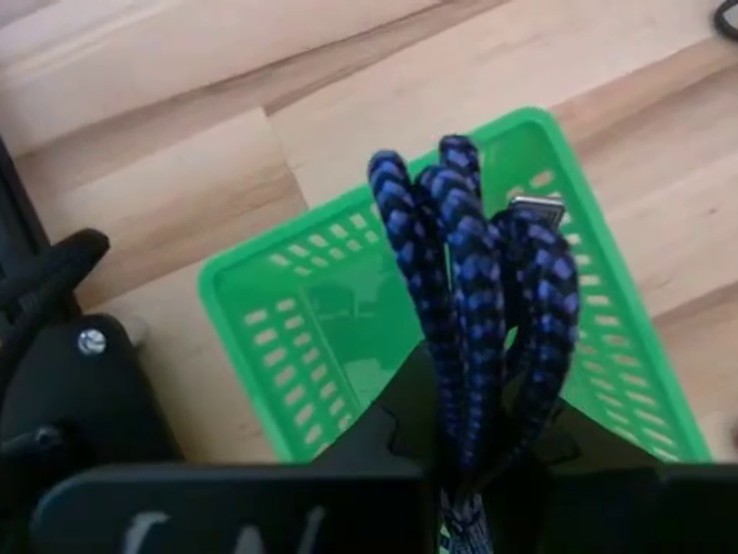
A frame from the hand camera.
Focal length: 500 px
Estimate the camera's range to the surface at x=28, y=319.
It's 175 millimetres away.
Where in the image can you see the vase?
I can't find the vase in this picture.
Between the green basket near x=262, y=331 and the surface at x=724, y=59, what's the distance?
It's about 205 millimetres.
